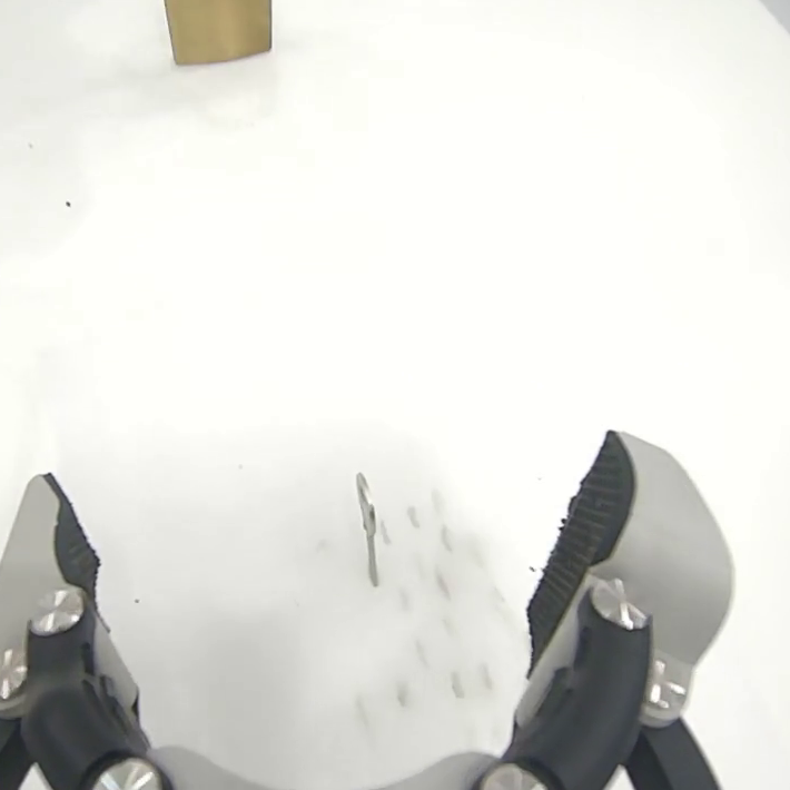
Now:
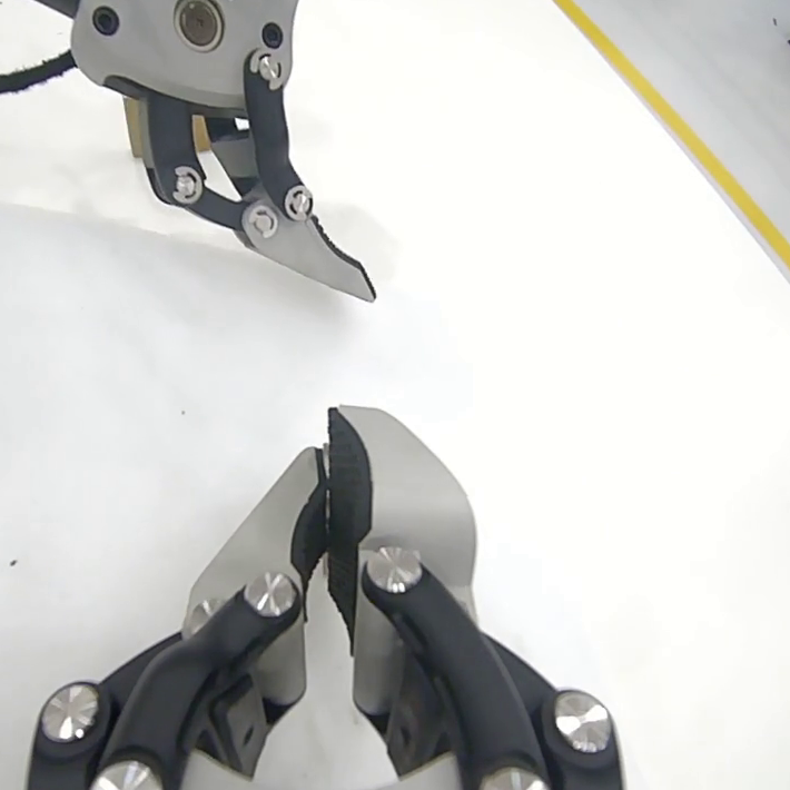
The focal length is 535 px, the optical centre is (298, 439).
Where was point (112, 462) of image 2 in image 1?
[167, 407]
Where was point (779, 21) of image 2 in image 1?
out of view
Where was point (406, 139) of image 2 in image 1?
[487, 34]
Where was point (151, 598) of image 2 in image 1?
[213, 555]
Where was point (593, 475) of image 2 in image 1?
[708, 421]
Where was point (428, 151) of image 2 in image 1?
[513, 48]
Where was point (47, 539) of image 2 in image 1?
[99, 490]
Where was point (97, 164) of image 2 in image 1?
[138, 75]
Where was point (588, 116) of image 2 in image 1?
[694, 7]
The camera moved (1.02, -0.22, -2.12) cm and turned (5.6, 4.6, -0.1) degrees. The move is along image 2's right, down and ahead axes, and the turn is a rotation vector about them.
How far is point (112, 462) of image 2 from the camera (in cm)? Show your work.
In image 1: (167, 407)
Lens distortion: small
With the camera's turn undone = (167, 407) rotated by (-5.6, -4.6, 0.1) degrees = (121, 459)
Parallax in x = 121 - 112 = 9 px, too small to triangulate
Depth by eye ~ 19.9 cm
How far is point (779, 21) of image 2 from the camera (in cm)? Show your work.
In image 1: out of view, so can't triangulate
Depth by eye ~ 218.1 cm
